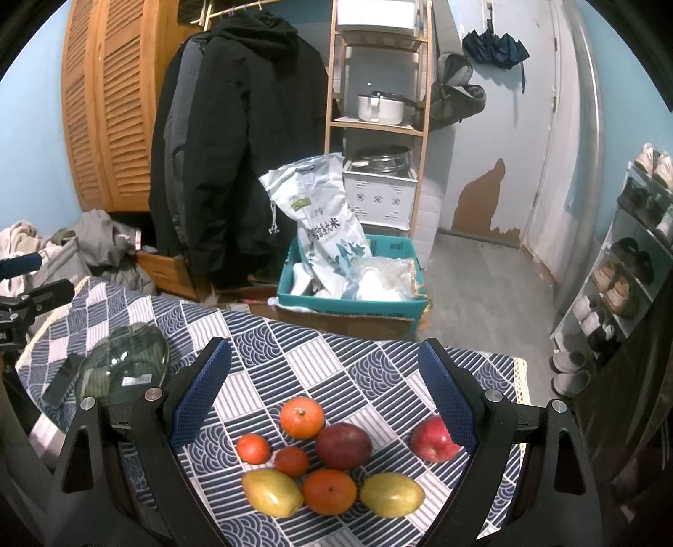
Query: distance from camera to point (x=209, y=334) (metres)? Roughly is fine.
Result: 0.44 m.
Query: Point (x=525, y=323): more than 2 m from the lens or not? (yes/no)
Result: No.
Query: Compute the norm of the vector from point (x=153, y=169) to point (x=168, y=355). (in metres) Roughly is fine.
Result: 0.56 m.
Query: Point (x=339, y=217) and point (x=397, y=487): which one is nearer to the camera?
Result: Point (x=397, y=487).
